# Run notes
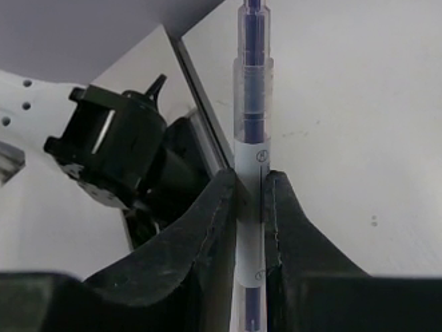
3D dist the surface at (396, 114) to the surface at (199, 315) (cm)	39
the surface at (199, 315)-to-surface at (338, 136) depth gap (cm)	38
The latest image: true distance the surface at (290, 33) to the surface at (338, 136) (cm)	16
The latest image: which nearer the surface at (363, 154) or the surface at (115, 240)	surface at (363, 154)
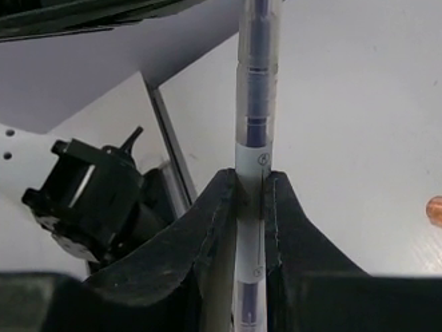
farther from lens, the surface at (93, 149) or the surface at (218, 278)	surface at (93, 149)
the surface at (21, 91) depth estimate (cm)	72
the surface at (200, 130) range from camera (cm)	62
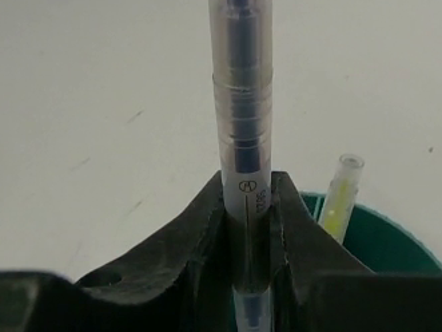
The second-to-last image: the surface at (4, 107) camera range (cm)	73
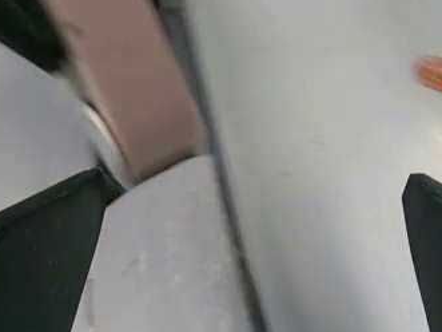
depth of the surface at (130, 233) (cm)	49
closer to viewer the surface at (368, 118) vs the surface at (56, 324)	surface at (56, 324)
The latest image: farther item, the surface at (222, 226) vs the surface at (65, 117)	surface at (65, 117)
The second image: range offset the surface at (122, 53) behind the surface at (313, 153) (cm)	21
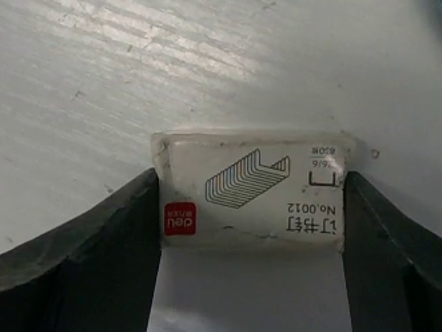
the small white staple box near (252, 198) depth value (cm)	14
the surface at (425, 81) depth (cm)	14
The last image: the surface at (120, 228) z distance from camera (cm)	11
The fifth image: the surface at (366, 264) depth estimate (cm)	11
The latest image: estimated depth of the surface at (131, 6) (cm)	15
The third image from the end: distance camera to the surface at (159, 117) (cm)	42
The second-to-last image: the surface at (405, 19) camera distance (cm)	43
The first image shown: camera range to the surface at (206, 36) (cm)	65
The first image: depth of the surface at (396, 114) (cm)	43
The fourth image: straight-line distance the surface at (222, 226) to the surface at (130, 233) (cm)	10
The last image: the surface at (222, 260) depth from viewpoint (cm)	16
